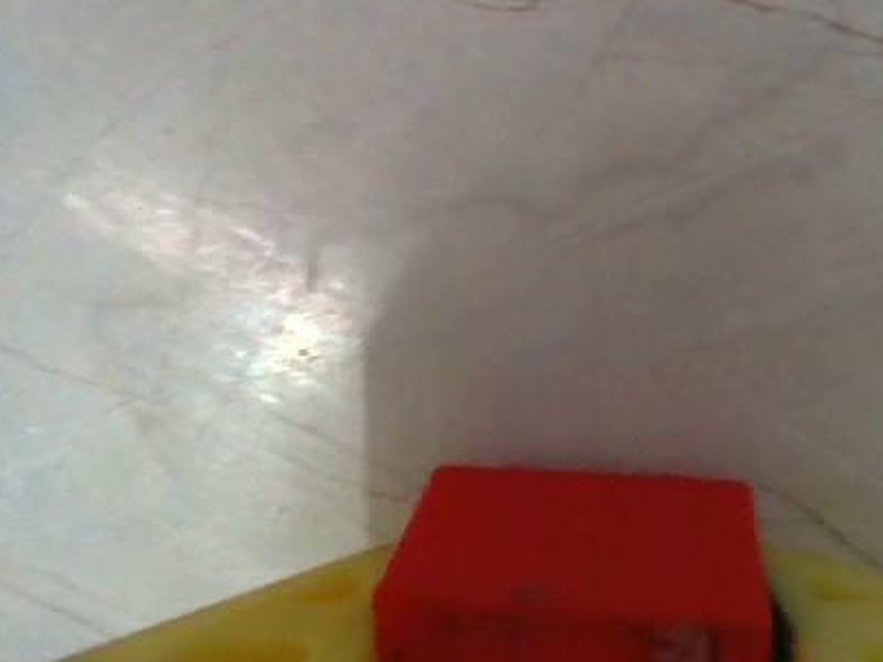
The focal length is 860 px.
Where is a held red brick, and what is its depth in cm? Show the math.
Location: (575, 612)
Edges: (374, 625), (770, 625)
Size in pixels = 770 − 374 = 396 px
Actual size ≈ 3.2 cm
Distance = focal length × actual size ÷ size in pixels = 860 × 3.2 ÷ 396 = 6.9 cm
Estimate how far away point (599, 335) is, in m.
0.085
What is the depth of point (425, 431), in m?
0.091
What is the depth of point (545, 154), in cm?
8.0
